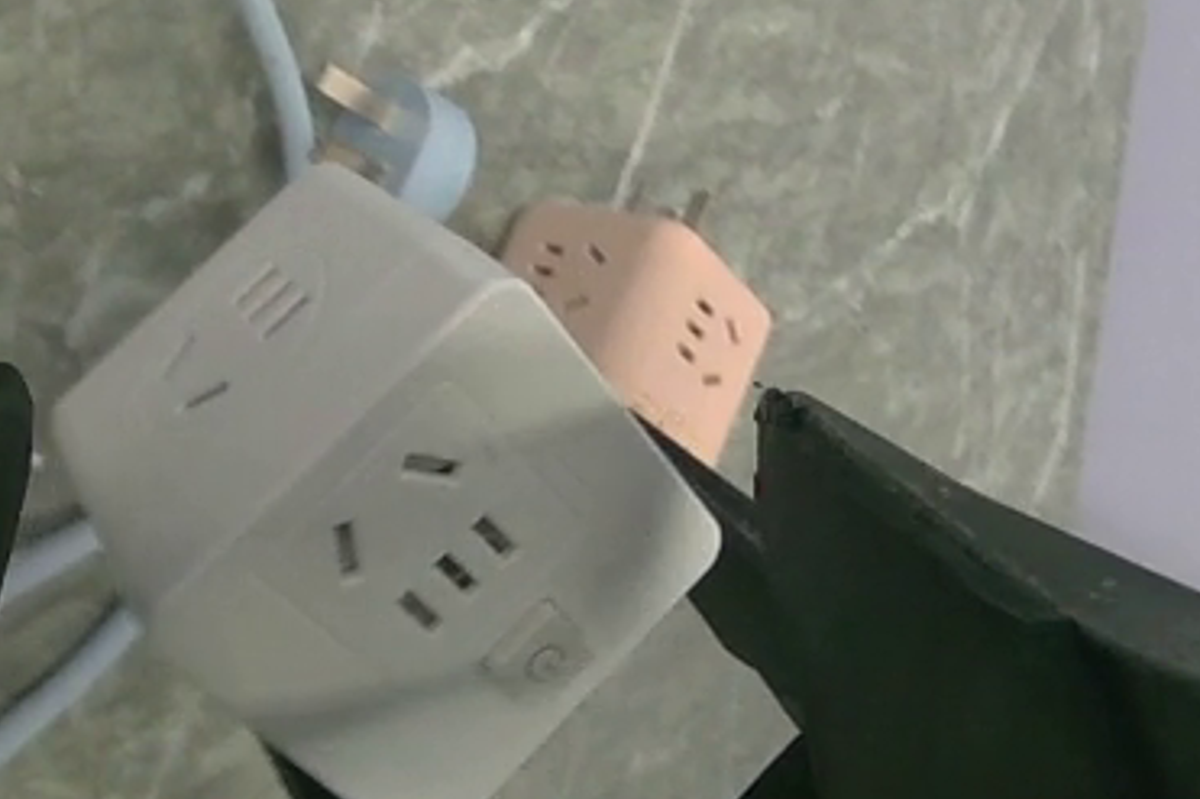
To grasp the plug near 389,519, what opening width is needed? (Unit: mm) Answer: 76
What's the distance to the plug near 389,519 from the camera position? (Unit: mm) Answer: 147
